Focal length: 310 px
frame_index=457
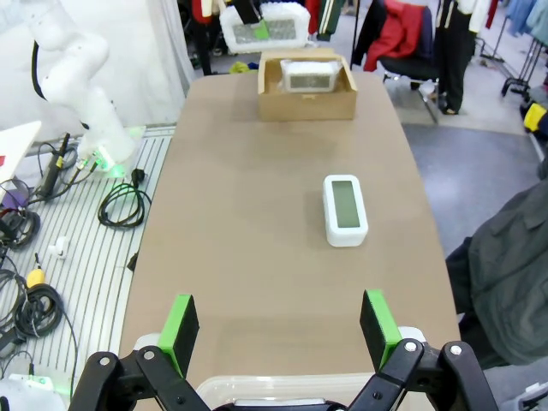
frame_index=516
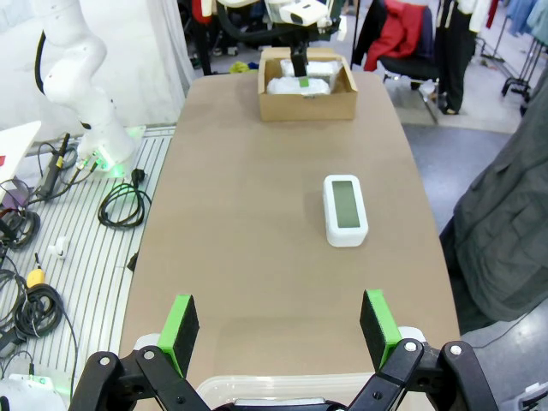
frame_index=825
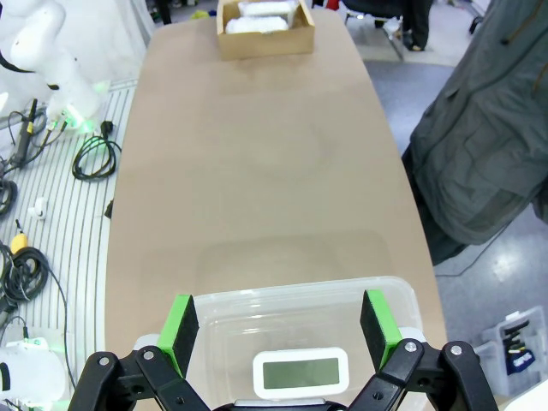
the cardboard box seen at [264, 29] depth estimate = 27.3in
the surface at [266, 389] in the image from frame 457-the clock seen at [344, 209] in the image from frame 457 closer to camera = the surface at [266, 389] in the image from frame 457
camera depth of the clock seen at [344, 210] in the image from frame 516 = 22.0in
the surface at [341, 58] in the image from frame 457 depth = 31.7in
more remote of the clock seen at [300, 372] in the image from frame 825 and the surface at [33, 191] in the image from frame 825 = the surface at [33, 191] in the image from frame 825
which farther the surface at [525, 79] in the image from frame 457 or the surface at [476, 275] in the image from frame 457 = the surface at [525, 79] in the image from frame 457
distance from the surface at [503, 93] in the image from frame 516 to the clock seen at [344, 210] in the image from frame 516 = 119.6in
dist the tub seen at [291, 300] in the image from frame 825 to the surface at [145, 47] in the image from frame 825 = 87.4in
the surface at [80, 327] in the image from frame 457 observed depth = 24.3in
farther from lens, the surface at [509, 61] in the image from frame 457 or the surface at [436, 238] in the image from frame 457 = the surface at [509, 61] in the image from frame 457
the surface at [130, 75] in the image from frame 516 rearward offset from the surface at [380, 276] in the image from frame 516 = 46.4in
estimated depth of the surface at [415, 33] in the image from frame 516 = 74.5in
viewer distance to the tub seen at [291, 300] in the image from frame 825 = 16.8in
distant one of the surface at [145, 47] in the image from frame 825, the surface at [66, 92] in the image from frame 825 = the surface at [145, 47] in the image from frame 825
